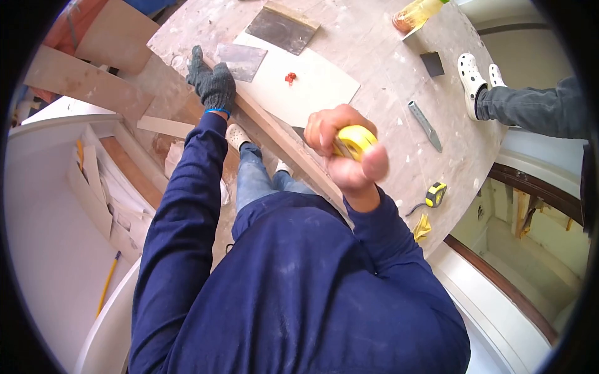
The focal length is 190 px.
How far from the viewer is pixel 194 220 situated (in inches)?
9.23

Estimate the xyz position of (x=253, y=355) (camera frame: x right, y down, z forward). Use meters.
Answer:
(-0.038, 0.138, 0.111)

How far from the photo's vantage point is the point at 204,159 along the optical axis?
272mm

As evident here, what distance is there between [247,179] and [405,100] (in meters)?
0.59

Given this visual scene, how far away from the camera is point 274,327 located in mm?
146

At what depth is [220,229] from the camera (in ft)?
3.94

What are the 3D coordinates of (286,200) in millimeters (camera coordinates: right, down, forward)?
(-33, 36, 505)

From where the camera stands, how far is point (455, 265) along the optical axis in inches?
33.24

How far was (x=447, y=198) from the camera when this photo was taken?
556 millimetres

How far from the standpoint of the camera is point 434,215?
0.57 metres

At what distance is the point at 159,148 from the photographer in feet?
3.71

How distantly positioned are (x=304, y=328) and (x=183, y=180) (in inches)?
9.65

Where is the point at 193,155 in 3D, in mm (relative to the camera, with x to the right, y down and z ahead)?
(-166, -49, 268)

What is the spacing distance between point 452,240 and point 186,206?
4.740 feet

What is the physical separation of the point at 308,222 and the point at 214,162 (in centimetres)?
18.6

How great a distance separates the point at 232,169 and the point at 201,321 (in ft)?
3.92

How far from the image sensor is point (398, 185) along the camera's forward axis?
510 mm

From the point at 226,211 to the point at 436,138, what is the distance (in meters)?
1.23
